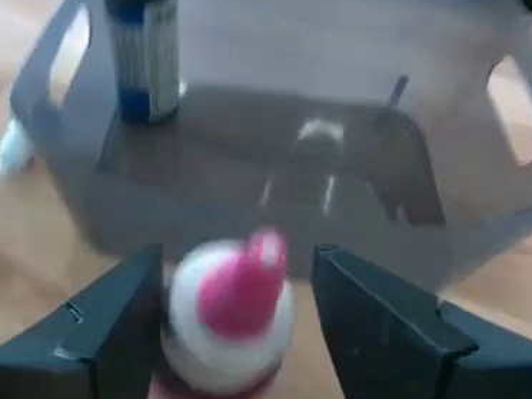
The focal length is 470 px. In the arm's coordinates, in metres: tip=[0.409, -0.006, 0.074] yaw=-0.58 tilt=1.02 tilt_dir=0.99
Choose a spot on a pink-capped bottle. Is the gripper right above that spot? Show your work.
Pink-capped bottle: at (226, 333)
Going straight down, the gripper lands at: (233, 381)
Error right in the image ≈ -0.006 m
Error up in the image ≈ -0.018 m (measured parallel to the ground, though from here the point appears above the landing spot)
Image right, in the arm's axes = (cos(yaw), sin(yaw)) = (cos(-0.58), sin(-0.58)) = (0.836, -0.548)
Image up, in the arm's axes = (-sin(yaw), cos(yaw)) = (0.548, 0.836)
Move = error right × image right + error up × image up = -0.006 × (0.836, -0.548) + (-0.018) × (0.548, 0.836) = (-0.015, -0.012) m
New position = tip + move = (0.409, -0.006) + (-0.015, -0.012) = (0.394, -0.018) m
Length of the move = √((-0.015)² + (-0.012)²) = 0.019 m
Lined up (within 0.02 m)? 0.019 < 0.02, so yes
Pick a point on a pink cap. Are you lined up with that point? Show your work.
Pink cap: at (242, 286)
Going straight down, the gripper lands at: (233, 381)
Error right in the image ≈ -0.003 m
Error up in the image ≈ -0.014 m (measured parallel to the ground, though from here the point appears above the landing spot)
Image right, in the arm's axes = (cos(yaw), sin(yaw)) = (cos(-0.58), sin(-0.58)) = (0.836, -0.548)
Image up, in the arm's axes = (-sin(yaw), cos(yaw)) = (0.548, 0.836)
Move = error right × image right + error up × image up = -0.003 × (0.836, -0.548) + (-0.014) × (0.548, 0.836) = (-0.010, -0.010) m
New position = tip + move = (0.409, -0.006) + (-0.010, -0.010) = (0.399, -0.016) m
Length of the move = √((-0.010)² + (-0.010)²) = 0.014 m
Lined up (within 0.02 m)? 0.014 < 0.02, so yes
